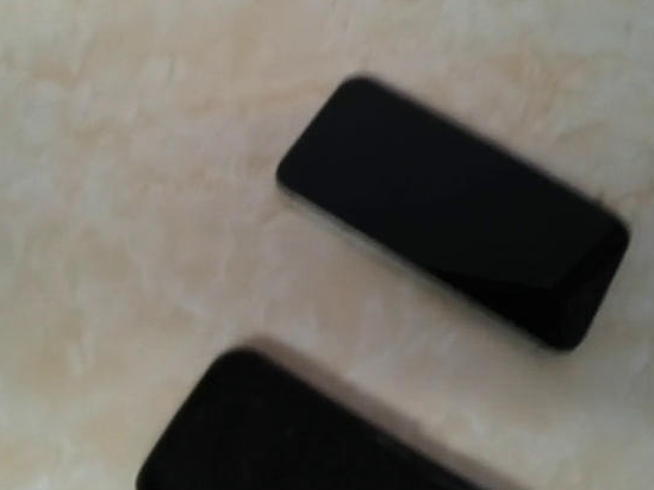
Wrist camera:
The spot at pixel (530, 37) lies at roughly 28.7 cm from the camera.
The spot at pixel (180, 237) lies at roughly 25.6 cm from the camera.
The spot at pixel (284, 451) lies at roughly 22.4 cm from the camera.
